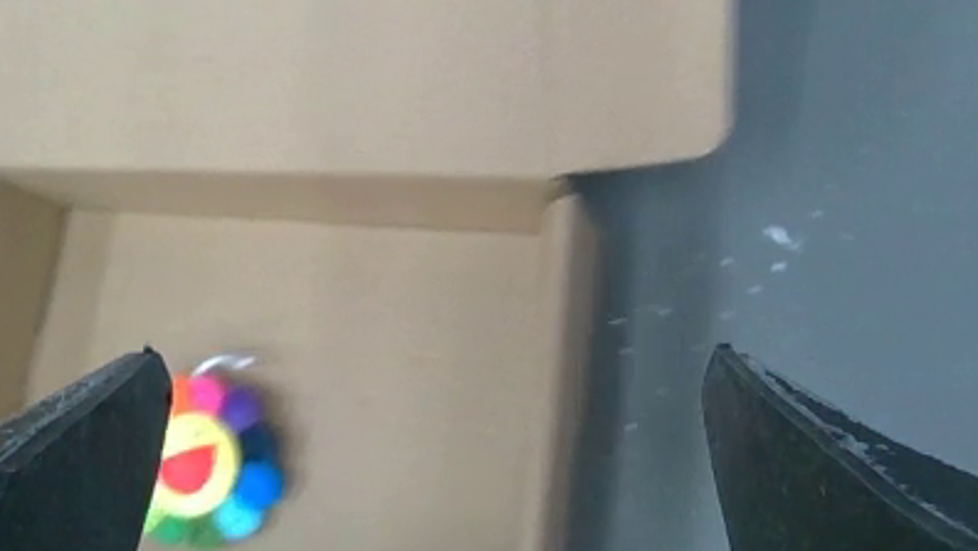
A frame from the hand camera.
[request] Taking the point where the gripper's fingers meet when closed as the origin, give the x, y, z location of the flower toy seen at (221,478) in cm along the camera axes, x right, y up, z backward.
[reply] (-8.7, -7.0, -21.8)
